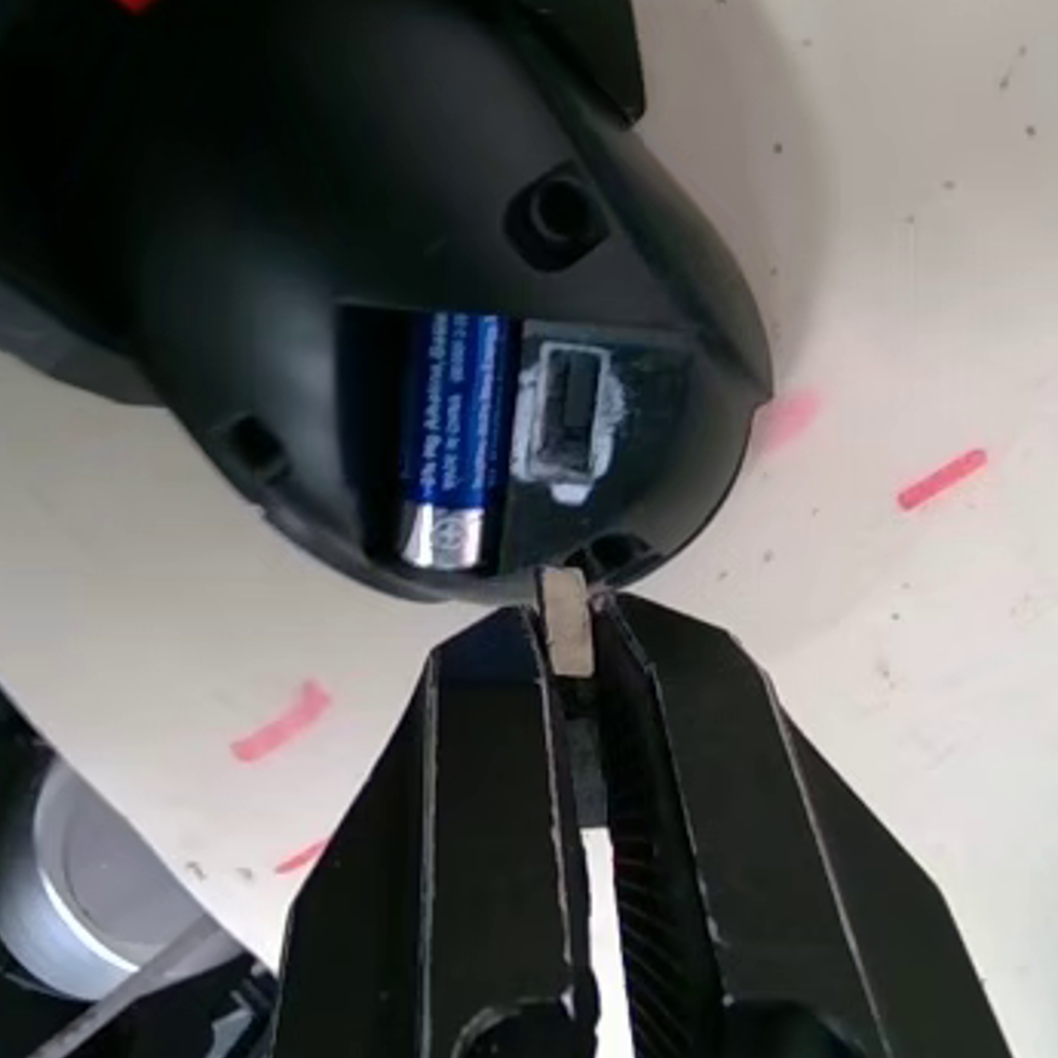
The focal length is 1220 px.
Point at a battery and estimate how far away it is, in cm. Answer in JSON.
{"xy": [458, 372], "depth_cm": 13.1}
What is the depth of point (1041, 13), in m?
0.13
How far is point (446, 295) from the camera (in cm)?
12.4
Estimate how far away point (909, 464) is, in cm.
15.5
